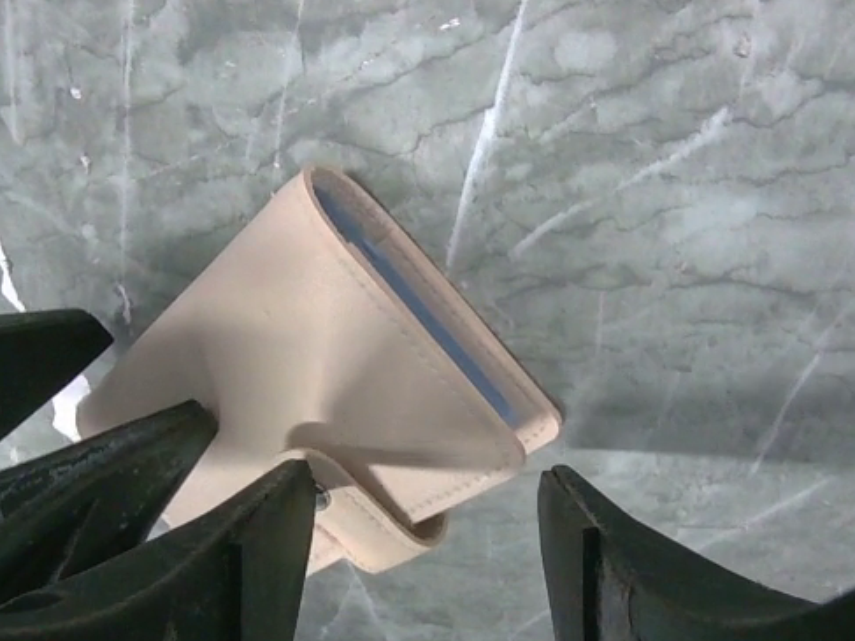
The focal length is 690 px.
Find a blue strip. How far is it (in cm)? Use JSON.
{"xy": [346, 225], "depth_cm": 13.6}
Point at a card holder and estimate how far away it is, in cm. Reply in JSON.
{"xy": [330, 352], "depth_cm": 14.1}
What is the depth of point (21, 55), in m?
0.15
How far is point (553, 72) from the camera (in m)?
0.12
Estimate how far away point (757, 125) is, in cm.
11.6
